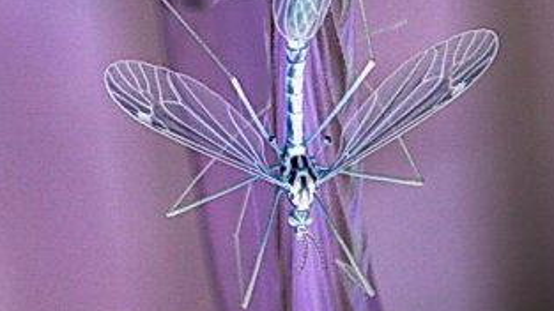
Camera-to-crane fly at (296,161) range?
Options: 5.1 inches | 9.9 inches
5.1 inches
